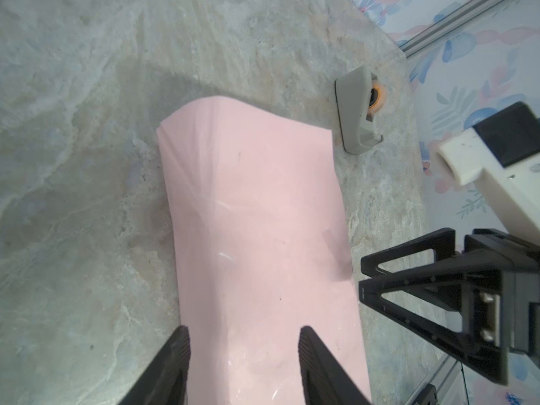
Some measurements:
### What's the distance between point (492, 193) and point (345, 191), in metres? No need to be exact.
0.21 metres.

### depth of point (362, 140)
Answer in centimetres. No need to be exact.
37 centimetres.

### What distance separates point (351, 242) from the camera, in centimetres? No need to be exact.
37 centimetres.

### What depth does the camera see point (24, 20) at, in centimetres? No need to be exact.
14 centimetres.

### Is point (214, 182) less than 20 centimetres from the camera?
Yes.

